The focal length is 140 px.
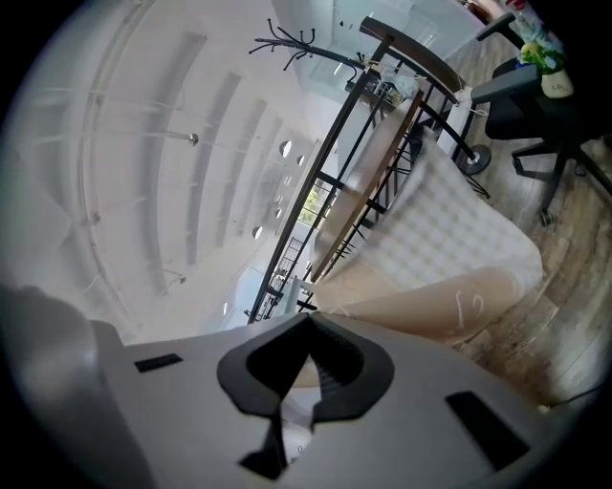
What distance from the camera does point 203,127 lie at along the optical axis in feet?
6.97

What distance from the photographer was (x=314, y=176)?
107.5cm

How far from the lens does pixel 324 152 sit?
3.256ft

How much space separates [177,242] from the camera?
9.563ft
